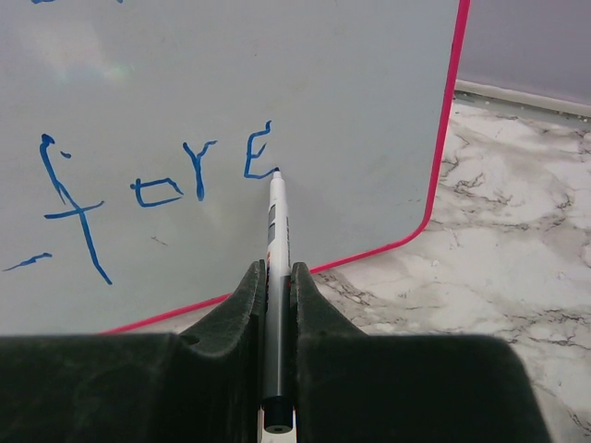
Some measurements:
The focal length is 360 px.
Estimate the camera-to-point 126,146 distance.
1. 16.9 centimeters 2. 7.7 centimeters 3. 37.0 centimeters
1
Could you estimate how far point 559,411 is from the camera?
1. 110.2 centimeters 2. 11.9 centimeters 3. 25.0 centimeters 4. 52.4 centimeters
3
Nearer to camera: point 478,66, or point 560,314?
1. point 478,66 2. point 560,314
2
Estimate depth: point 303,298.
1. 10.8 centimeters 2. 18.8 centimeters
1
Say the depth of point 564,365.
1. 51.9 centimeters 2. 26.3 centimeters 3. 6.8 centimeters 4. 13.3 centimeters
2
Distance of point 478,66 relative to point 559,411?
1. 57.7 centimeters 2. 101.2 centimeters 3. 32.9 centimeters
3
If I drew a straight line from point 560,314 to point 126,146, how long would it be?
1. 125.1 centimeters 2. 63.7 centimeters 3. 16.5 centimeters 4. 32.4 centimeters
4
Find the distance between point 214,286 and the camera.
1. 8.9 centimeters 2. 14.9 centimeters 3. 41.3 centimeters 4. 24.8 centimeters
4
